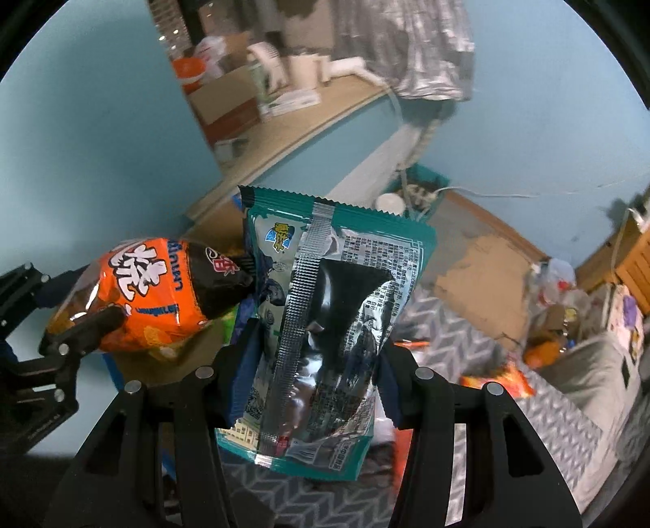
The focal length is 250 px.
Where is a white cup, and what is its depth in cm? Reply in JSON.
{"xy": [390, 203], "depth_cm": 99.7}
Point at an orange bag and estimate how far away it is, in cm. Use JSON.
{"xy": [150, 293], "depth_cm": 12.0}
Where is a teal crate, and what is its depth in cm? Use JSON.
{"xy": [423, 187], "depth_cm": 122.1}
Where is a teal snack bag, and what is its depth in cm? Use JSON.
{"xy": [325, 325], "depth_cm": 9.9}
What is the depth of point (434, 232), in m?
0.11
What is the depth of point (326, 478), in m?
0.11
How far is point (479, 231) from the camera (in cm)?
115.6
